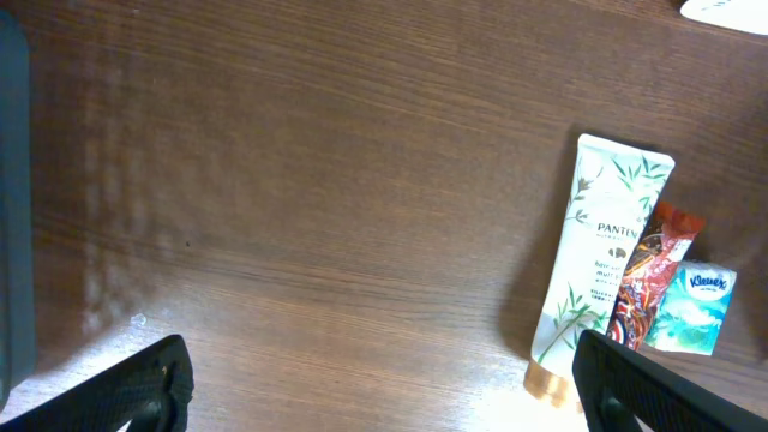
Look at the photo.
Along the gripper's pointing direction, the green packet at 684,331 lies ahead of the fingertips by 17.2 centimeters.
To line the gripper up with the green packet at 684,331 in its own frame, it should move 24.5 centimeters right and 15.1 centimeters down.
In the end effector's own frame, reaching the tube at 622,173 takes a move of 18.1 centimeters right, 2.8 centimeters down and 21.0 centimeters forward.
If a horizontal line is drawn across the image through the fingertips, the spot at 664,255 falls above it.
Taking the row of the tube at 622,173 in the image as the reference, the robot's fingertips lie below it.
